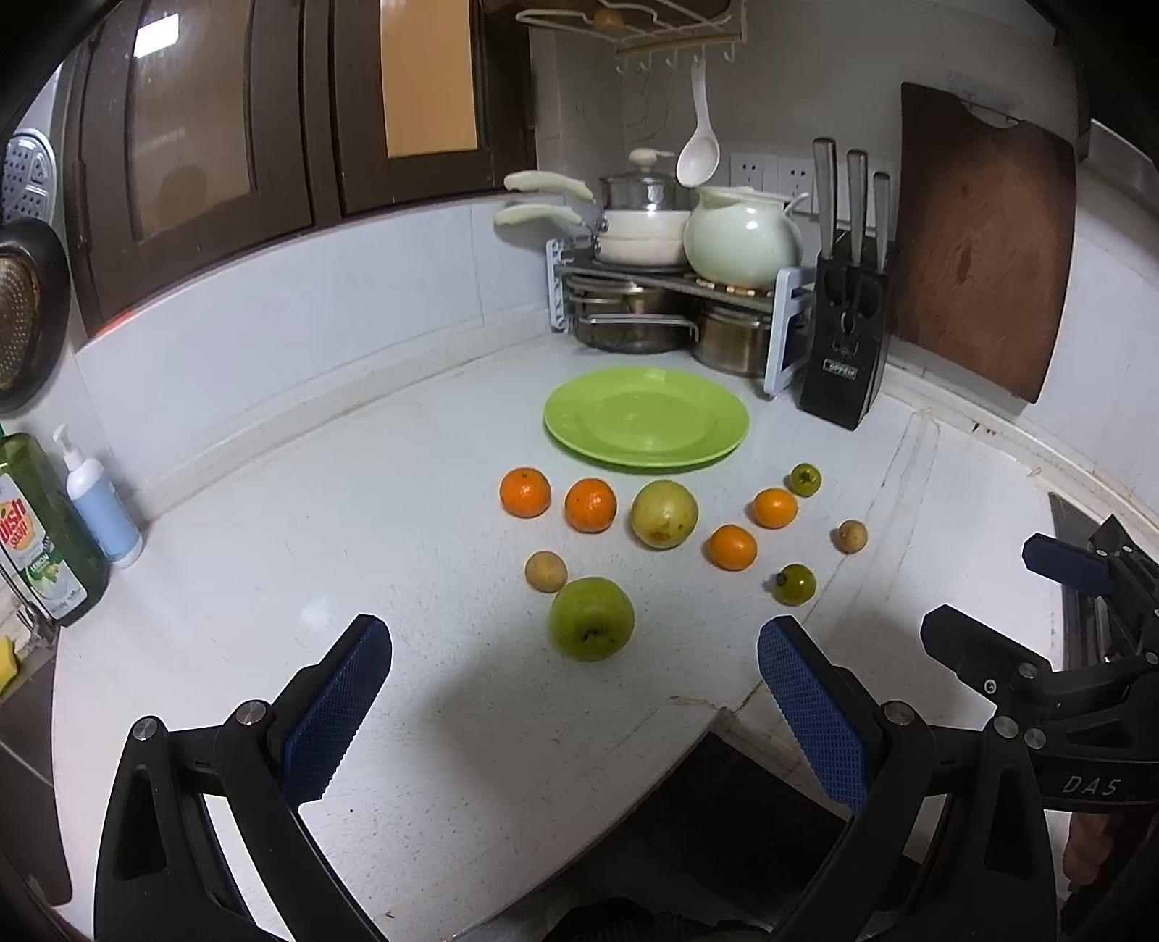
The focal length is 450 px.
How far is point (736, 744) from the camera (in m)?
0.223
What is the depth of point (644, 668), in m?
0.254
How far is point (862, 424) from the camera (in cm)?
47.9
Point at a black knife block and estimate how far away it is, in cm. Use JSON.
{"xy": [851, 332], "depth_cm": 41.1}
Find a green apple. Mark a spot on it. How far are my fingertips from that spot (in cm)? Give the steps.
Where the fingertips would meet: at (574, 608), depth ≈ 13.1 cm
Green apple: at (593, 616), depth ≈ 24.0 cm
Forward = object depth − fingertip depth = 24.0 − 13.1 = 10.9 cm
Right of the fingertips ≈ 1.1 cm
Down from the fingertips ≈ 3.4 cm
Total distance = √(forward² + right² + down²) = √(10.9² + 1.1² + 3.4²) = 11.5 cm
